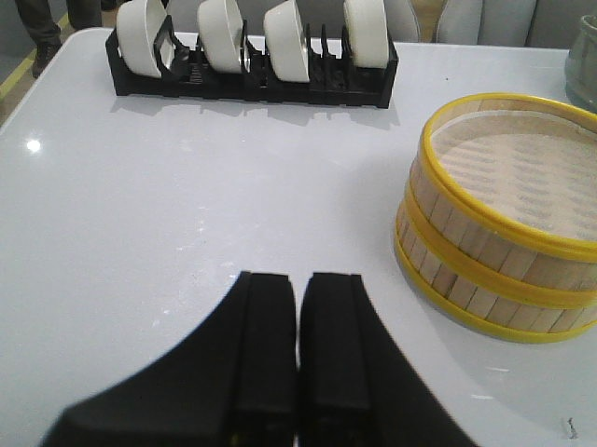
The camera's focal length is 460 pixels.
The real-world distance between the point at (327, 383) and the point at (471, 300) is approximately 0.365 meters.
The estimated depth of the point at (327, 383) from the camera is 0.076 meters.
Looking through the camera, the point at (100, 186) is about 0.531 meters away.
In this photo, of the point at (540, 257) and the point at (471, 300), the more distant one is the point at (471, 300).
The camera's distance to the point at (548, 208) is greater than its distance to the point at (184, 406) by 0.338 meters.
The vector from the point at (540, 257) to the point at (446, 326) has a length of 0.117 meters.
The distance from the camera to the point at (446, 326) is 0.424 meters.
